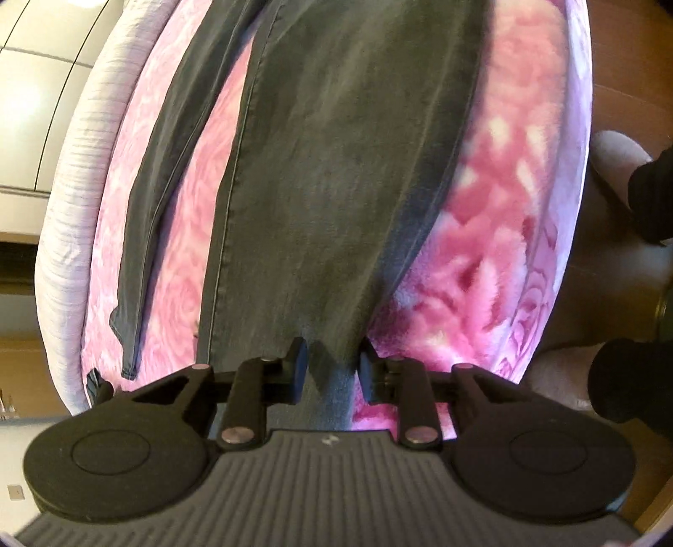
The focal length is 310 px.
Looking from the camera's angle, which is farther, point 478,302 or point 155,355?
point 155,355

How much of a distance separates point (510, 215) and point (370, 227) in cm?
6.3

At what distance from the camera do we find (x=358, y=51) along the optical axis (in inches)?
5.97

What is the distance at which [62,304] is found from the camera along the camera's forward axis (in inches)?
22.97

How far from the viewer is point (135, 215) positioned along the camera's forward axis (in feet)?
1.279

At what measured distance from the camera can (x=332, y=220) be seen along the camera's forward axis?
0.160m

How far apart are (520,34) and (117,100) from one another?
0.783 m

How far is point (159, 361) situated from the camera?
30.6 cm

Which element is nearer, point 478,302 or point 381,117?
point 478,302

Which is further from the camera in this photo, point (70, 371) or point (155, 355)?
point (70, 371)

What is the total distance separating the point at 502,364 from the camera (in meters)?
0.117

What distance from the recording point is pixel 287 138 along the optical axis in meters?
0.187

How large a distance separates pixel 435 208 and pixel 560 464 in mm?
107

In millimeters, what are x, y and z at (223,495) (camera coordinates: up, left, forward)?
(-39, 19, 43)

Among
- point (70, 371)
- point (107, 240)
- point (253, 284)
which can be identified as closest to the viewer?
point (253, 284)

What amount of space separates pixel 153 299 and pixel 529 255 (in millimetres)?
363

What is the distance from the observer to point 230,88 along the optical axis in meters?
0.260

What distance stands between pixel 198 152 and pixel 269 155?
0.445ft

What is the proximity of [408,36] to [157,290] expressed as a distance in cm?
33.7

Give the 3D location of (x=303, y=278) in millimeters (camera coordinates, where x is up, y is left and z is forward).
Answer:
(-4, 14, 167)

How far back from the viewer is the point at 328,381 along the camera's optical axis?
149mm

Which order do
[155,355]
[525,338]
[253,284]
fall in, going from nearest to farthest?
[525,338] < [253,284] < [155,355]

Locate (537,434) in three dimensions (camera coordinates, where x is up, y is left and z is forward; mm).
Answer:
(-36, -46, 52)
